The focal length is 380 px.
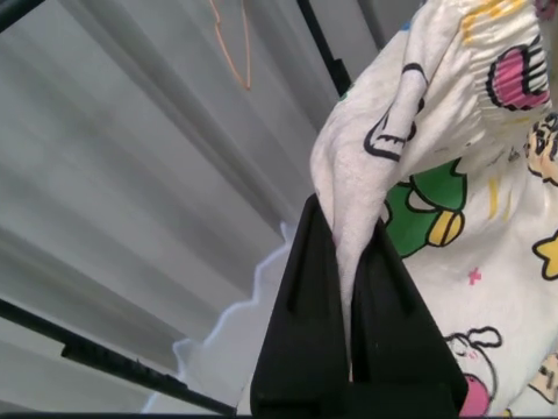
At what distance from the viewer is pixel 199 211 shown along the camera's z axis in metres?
1.266

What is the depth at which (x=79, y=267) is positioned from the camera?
109.8 centimetres

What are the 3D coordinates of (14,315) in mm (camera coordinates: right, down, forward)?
(-385, 156, 567)

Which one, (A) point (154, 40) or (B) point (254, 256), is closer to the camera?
(A) point (154, 40)

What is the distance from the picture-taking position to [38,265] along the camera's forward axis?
104.2 centimetres

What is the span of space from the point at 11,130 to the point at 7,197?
162 mm

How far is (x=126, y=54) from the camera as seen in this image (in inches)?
38.49

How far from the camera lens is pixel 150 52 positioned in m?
1.008

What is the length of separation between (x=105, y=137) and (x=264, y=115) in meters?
0.488

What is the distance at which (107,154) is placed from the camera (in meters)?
1.043

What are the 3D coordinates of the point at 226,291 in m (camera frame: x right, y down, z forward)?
(-0.195, 0.307, 1.415)

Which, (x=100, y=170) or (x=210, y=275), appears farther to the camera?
(x=210, y=275)

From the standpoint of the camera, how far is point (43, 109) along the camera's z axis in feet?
3.025

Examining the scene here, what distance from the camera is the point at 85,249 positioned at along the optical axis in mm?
1090

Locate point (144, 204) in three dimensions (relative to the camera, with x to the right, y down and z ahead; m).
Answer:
(-0.396, -0.015, 1.141)

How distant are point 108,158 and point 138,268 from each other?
0.358 meters

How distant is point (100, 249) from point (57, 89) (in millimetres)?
447

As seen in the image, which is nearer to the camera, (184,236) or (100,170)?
(100,170)

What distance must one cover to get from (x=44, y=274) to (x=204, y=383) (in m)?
0.620

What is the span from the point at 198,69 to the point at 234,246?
0.611 metres

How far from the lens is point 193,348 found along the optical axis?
4.614ft
